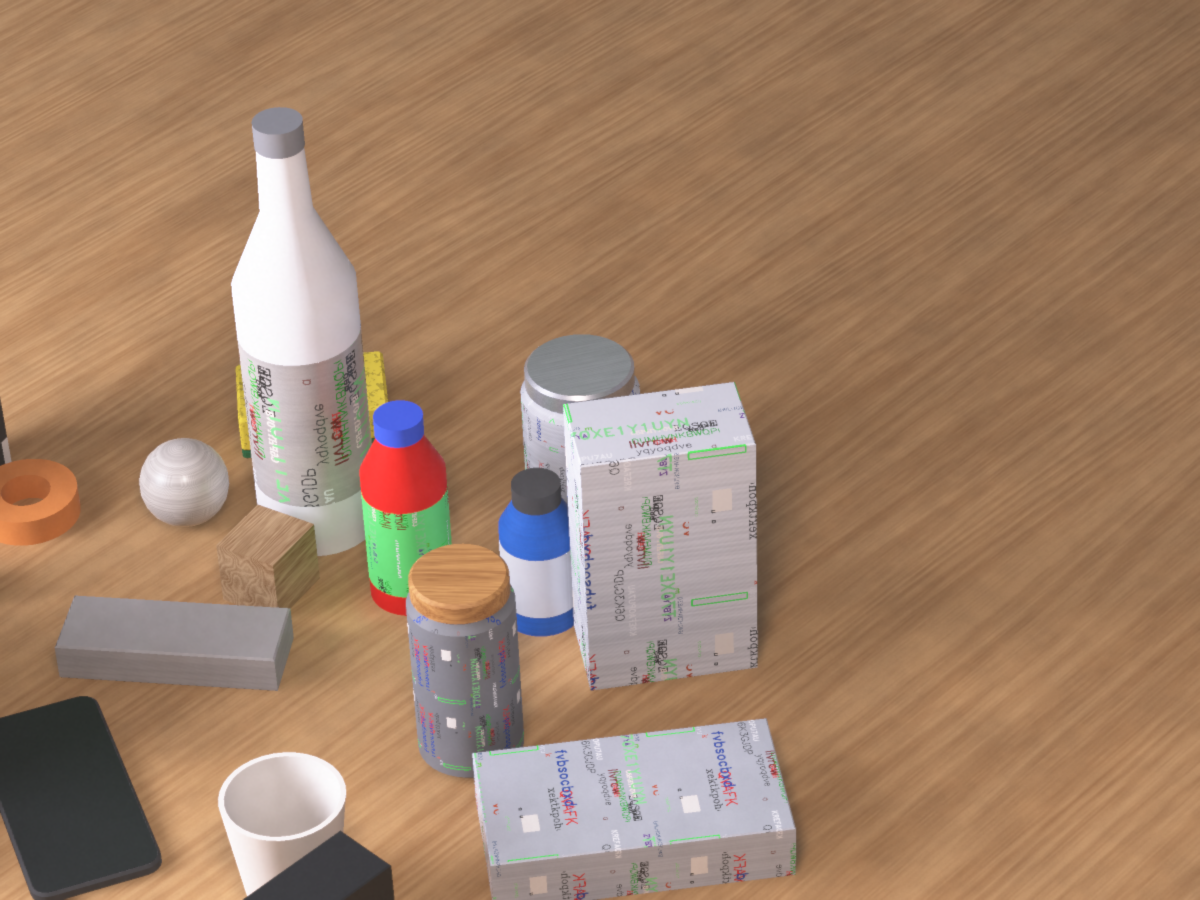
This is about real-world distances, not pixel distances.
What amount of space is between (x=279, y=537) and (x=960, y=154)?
2.174 ft

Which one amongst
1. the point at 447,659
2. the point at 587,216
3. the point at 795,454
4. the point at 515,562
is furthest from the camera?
the point at 587,216

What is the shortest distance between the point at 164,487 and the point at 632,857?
0.439 meters

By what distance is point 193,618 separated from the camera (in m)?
2.142

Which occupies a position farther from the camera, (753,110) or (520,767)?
(753,110)

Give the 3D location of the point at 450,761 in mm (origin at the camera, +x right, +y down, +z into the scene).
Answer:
(-87, 181, 2047)

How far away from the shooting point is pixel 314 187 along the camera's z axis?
2.560 meters

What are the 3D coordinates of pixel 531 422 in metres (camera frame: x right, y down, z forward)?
(-0.042, -0.017, 2.180)

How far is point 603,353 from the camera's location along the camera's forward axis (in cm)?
218.8

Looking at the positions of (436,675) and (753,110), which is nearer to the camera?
(436,675)

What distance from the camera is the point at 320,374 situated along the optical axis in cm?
214.2

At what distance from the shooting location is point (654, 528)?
204.8 centimetres

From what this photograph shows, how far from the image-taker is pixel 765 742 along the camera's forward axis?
79.56 inches

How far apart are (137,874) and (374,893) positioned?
190 mm

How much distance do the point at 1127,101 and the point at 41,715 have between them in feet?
3.217

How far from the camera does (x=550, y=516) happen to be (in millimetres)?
2114

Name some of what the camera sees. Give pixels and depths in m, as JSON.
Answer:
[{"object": "box", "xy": [662, 534], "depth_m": 2.052}]

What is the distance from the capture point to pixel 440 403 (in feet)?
7.705
